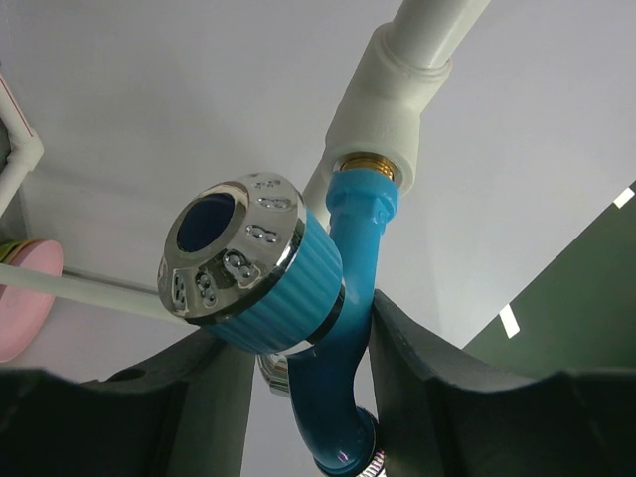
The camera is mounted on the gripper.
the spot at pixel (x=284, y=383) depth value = 9.5 inches
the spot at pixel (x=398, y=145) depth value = 5.7 inches
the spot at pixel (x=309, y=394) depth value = 4.4 inches
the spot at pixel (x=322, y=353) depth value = 4.4 inches
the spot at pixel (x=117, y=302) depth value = 19.6 inches
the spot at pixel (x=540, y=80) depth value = 20.5 inches
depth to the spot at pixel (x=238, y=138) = 23.0 inches
